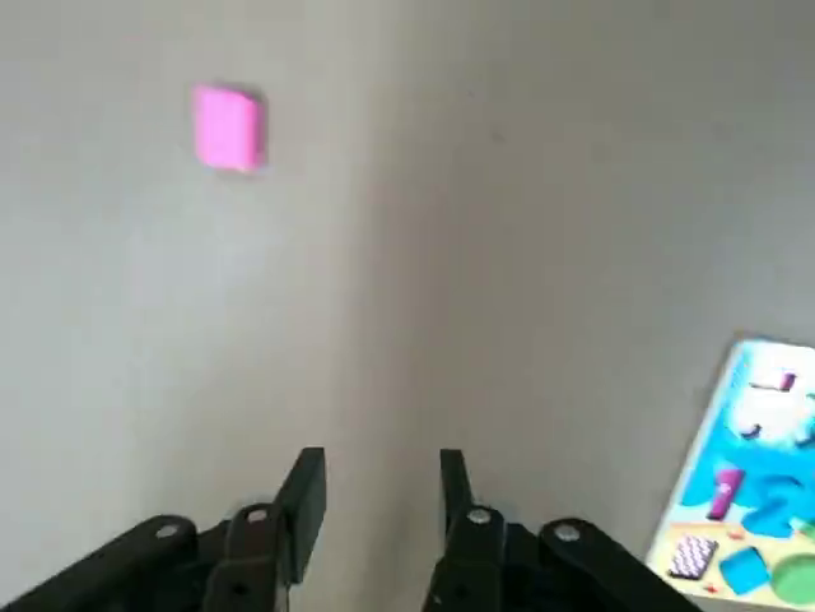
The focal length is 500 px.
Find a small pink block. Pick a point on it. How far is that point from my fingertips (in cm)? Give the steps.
Where the fingertips would meet: at (383, 473), depth ~ 15.6 cm
Small pink block: at (227, 115), depth ~ 23.0 cm
Forward = object depth - fingertip depth = 23.0 - 15.6 = 7.4 cm
Right of the fingertips ~ -7.7 cm
Down from the fingertips ~ -14.3 cm
Total distance = sqrt(forward**2 + right**2 + down**2) = sqrt(7.4**2 + (-7.7)**2 + (-14.3)**2) = 17.8 cm
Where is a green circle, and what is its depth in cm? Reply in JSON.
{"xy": [793, 574], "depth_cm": 32.4}
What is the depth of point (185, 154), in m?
0.247
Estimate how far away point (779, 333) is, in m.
0.277
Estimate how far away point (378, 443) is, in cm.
29.8
